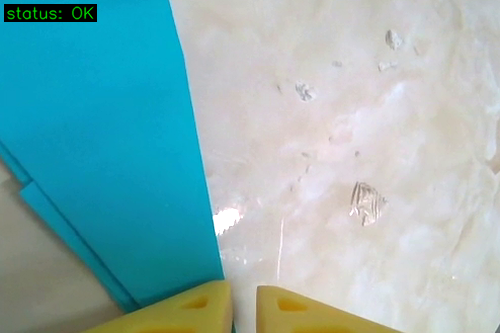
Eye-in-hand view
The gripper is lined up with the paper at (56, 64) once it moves 0.035 metres to the left and 0.055 metres up.
